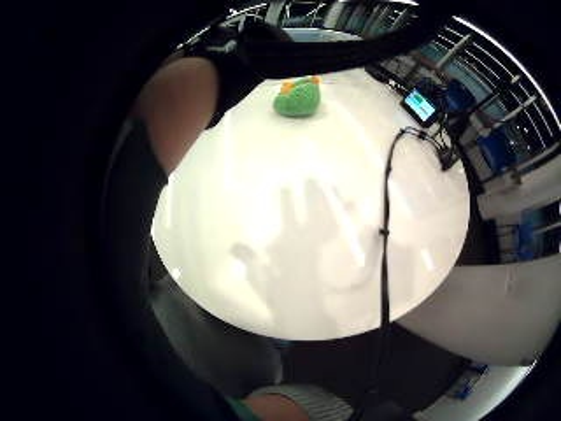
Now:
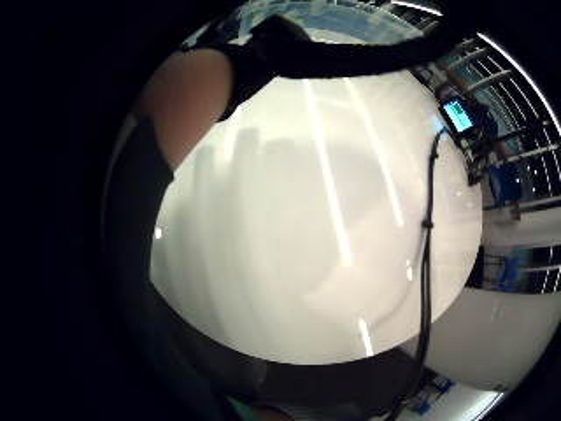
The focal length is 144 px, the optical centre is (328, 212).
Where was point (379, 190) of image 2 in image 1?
[334, 213]
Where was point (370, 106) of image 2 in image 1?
[323, 141]
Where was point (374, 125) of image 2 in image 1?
[327, 160]
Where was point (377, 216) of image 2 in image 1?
[335, 232]
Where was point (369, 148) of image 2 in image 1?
[323, 183]
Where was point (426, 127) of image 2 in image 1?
[385, 130]
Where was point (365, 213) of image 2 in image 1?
[325, 232]
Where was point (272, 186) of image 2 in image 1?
[264, 230]
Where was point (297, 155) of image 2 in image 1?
[274, 205]
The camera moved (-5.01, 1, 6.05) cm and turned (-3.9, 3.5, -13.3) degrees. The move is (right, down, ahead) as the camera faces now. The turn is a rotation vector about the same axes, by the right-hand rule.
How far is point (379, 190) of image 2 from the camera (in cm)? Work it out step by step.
Match in image 1: (334, 213)
Lens distortion: small
Corrected for the turn = (334, 213) rotated by (3.9, -3.5, 13.3) degrees = (326, 204)
Disparity in x = 326 − 379 = -53 px
Pixels from centre = 326 − 328 = -2 px
Depth = (focal length × move right − pixels from centre × move ahead) / disparity = (144 × (-5.01) − (-2) × 6.05) / (-53) = (-721.44 − (-12.1)) / (-53) = -709.34 / (-53) = 13.4 cm
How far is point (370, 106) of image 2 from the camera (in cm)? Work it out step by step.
Match in image 1: (323, 141)
Lens distortion: too large to triangulate
Estimated depth ≈ 15.7 cm
